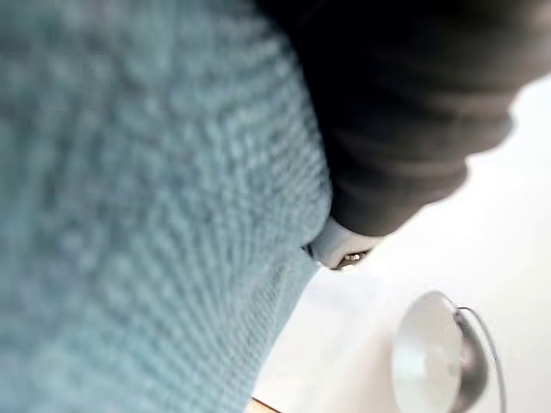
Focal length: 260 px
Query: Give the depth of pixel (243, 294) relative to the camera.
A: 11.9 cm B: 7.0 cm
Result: B: 7.0 cm
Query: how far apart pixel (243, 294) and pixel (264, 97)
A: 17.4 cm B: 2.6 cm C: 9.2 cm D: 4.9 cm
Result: D: 4.9 cm
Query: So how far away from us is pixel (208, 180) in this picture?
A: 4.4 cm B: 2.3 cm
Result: A: 4.4 cm
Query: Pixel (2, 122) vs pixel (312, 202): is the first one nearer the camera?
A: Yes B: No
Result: A: Yes
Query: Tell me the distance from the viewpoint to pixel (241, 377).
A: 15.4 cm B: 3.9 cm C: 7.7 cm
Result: C: 7.7 cm
